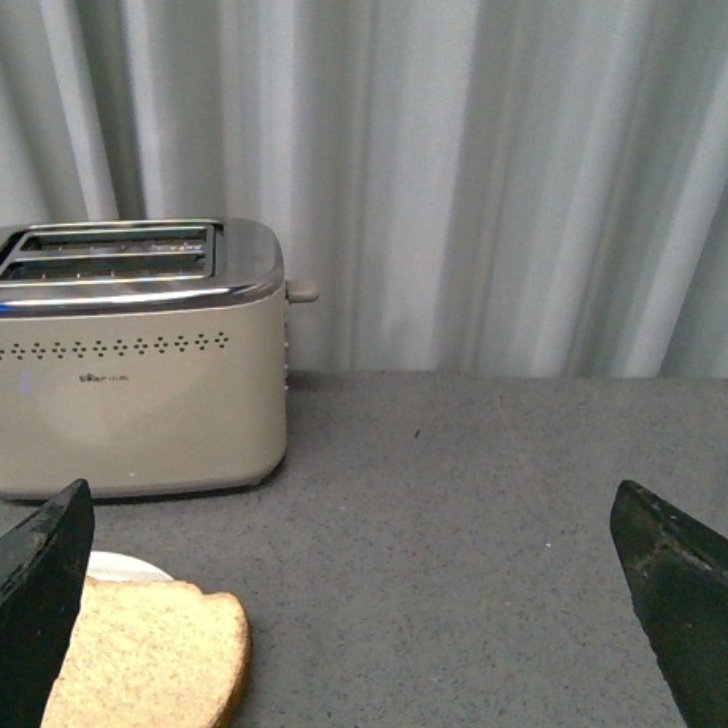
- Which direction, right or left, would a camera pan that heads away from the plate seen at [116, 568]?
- Right
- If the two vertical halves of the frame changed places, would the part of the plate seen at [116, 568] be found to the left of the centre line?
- No
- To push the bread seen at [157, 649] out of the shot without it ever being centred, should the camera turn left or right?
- Right
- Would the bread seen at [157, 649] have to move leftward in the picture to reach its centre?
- No
